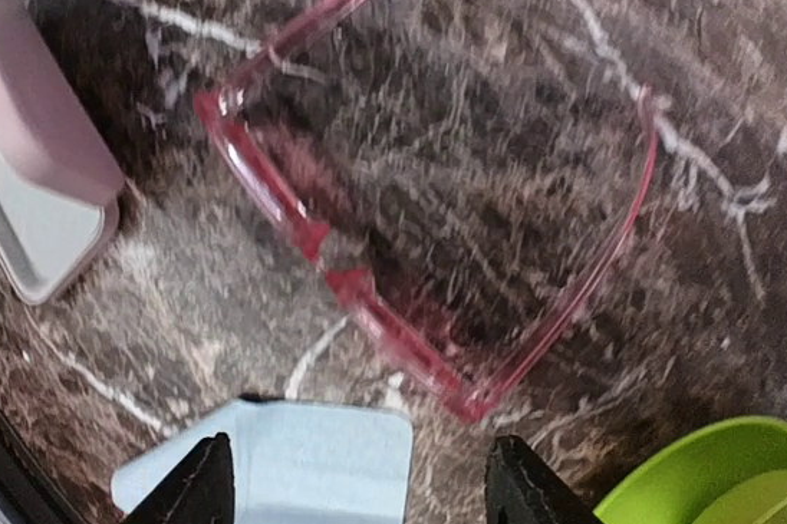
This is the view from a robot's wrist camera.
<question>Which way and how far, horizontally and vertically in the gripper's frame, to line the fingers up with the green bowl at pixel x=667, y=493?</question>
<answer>right: 13.2 cm; down: 9.0 cm</answer>
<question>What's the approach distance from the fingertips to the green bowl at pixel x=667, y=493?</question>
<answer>3.1 cm</answer>
